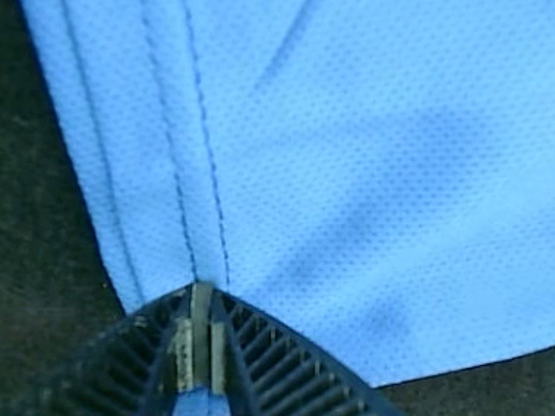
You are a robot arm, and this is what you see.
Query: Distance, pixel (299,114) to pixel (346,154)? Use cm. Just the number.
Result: 1.2
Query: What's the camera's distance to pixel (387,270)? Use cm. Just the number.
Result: 13.9
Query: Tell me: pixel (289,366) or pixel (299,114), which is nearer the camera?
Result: pixel (289,366)
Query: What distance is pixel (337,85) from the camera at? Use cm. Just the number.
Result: 12.8
